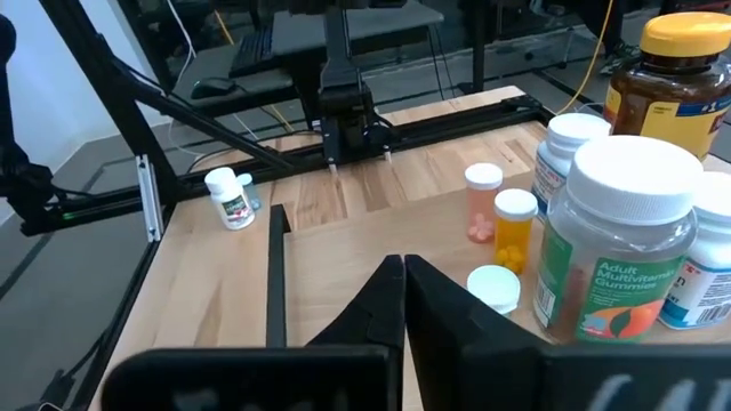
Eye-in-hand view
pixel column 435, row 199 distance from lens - 0.351 metres
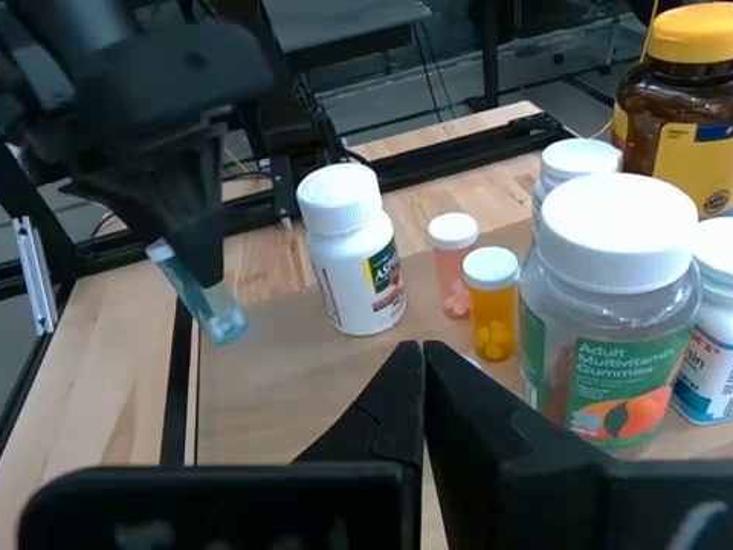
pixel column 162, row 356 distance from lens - 0.542 metres
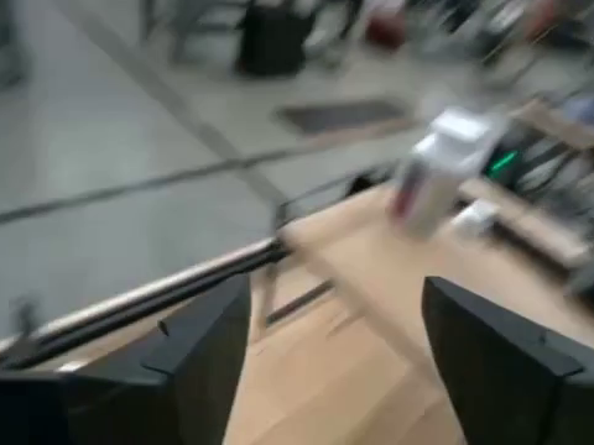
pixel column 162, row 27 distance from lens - 3.646 metres
